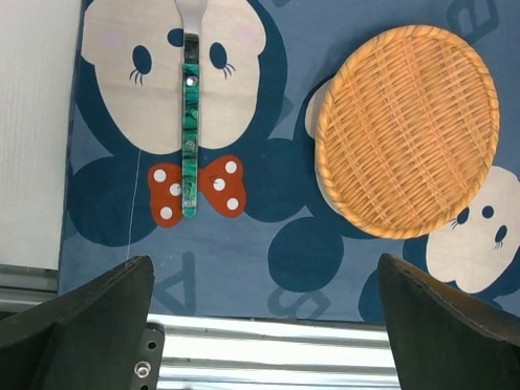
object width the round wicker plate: 7.1 inches
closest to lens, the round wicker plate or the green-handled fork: the green-handled fork
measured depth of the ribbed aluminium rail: 15.0 inches
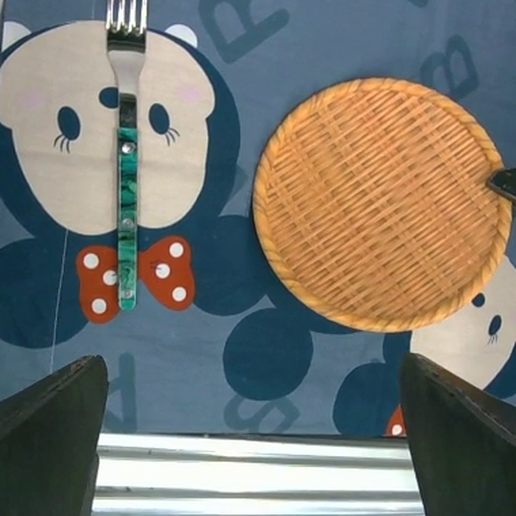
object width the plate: 7.3 inches
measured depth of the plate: 15.2 inches
